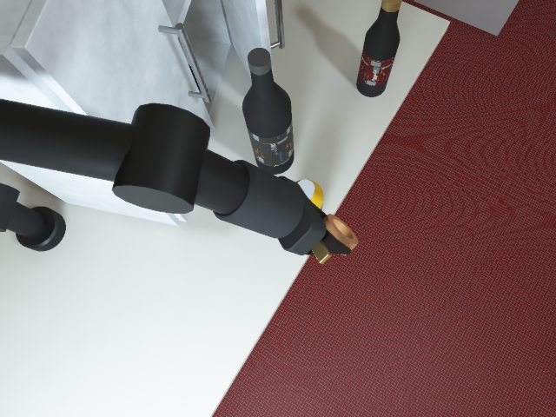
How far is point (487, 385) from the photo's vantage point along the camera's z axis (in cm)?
139.5

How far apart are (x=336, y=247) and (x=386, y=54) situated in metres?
0.43

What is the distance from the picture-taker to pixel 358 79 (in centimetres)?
85.1

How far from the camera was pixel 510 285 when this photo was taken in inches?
58.60

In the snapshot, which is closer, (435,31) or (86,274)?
(86,274)

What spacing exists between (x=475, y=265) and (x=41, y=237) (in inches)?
53.34

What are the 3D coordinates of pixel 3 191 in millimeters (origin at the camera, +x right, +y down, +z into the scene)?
(-425, -26, 664)

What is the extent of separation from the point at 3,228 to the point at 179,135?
50.5 centimetres

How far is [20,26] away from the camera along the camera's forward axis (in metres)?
0.35

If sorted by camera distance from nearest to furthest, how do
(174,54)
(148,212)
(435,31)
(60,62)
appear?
(60,62)
(174,54)
(148,212)
(435,31)

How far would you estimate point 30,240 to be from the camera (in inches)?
30.67

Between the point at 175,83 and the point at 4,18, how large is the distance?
293mm

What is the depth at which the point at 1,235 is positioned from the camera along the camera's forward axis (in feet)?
2.70

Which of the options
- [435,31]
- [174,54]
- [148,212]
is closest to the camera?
[174,54]

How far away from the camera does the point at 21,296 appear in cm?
78.3

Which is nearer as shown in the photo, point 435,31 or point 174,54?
point 174,54

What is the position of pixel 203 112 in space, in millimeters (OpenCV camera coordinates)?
(-135, -174, 780)

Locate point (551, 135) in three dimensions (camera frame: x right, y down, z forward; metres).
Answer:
(1.051, -0.282, 1.653)

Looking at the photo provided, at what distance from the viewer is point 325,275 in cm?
153.8

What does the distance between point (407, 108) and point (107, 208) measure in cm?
131.2

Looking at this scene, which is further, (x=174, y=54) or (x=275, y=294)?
(x=275, y=294)

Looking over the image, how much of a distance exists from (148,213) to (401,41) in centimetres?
62.5

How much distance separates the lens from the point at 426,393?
4.587ft
